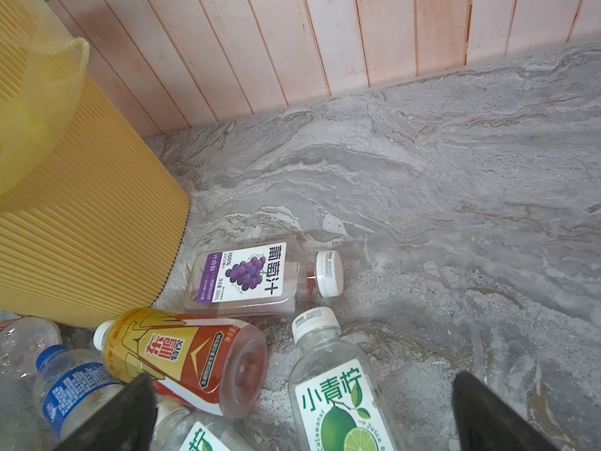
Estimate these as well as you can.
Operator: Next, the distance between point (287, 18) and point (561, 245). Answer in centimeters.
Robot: 41.1cm.
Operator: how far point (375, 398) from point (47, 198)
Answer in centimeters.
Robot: 30.1cm.
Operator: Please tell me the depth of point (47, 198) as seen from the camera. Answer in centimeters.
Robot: 25.6cm.
